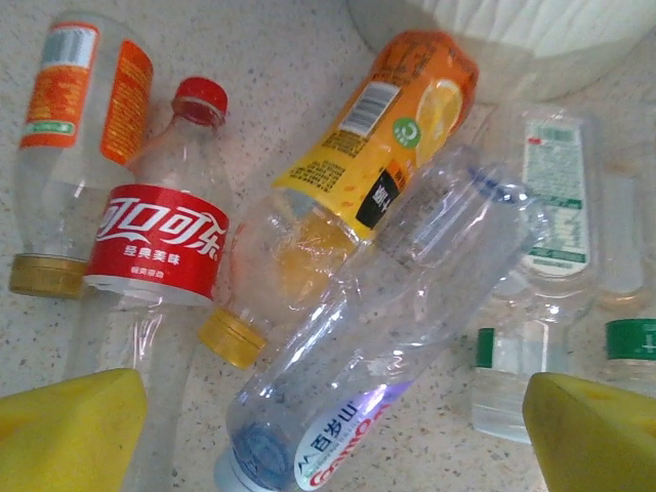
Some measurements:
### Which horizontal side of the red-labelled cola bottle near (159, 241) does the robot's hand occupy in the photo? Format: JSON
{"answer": "right"}

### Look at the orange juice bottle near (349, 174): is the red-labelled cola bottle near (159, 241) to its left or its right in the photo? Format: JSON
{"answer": "left"}

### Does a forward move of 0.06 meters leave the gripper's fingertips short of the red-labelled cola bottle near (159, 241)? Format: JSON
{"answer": true}

